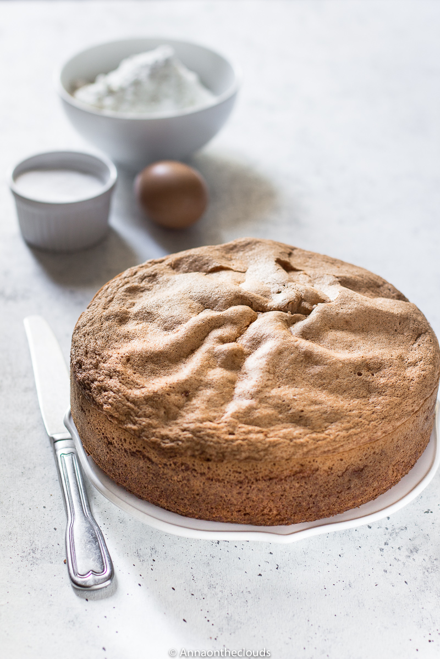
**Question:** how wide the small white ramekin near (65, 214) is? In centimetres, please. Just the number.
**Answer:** 8.1

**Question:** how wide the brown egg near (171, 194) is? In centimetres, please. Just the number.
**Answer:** 5.0

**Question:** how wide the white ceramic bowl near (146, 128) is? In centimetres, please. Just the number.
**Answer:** 13.7

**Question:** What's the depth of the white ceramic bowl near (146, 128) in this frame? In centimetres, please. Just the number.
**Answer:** 73.5

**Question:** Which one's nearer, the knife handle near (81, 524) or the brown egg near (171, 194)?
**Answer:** knife handle

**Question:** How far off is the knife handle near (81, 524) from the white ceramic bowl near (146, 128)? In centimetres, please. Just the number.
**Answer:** 34.5

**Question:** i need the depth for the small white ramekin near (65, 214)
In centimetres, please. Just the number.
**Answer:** 69.3

